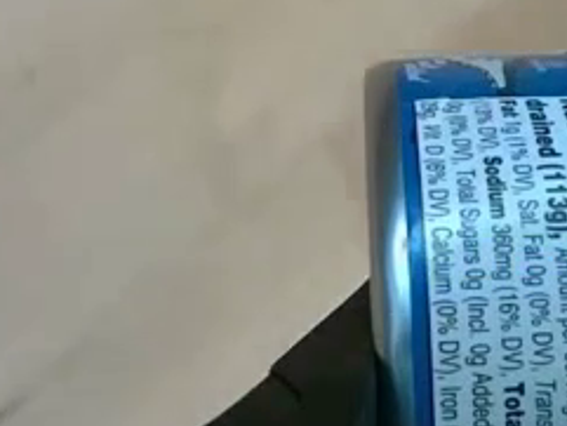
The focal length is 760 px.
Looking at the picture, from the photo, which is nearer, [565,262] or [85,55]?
[565,262]

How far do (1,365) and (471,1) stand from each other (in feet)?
0.700

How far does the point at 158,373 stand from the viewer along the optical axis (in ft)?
0.748

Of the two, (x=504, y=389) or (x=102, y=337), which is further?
(x=102, y=337)

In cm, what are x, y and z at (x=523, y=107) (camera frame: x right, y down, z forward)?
(2.8, -1.2, 8.5)

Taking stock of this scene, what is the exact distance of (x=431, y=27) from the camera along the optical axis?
0.941 feet

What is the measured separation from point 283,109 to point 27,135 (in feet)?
0.261

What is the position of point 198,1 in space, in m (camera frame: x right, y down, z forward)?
(-0.023, -0.060, 0.221)

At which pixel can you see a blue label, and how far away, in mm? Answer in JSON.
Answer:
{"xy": [539, 314], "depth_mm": 73}

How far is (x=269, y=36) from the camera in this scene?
0.238 meters

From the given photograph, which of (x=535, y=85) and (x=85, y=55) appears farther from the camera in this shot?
(x=85, y=55)

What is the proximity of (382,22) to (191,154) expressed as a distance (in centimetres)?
9.0

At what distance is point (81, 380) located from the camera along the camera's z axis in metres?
0.213

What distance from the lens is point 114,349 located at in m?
0.218

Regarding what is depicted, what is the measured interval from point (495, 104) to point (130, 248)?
148mm

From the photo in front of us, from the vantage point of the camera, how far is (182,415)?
235 millimetres

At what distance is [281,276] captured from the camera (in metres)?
0.253

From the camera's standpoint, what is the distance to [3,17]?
0.623 feet
